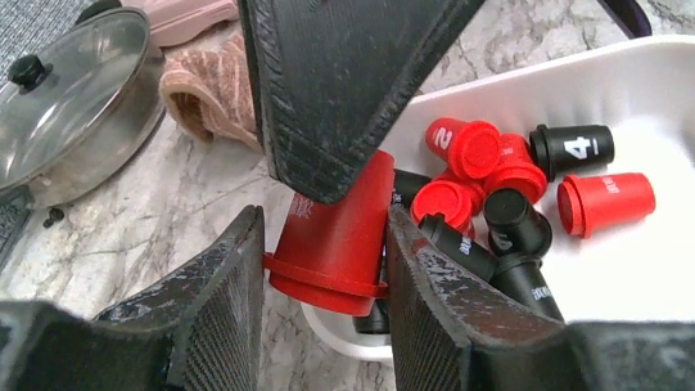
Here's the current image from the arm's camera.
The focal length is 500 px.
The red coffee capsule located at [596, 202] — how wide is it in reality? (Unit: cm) 2.8 cm.
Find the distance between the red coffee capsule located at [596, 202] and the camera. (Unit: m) 0.270 m.
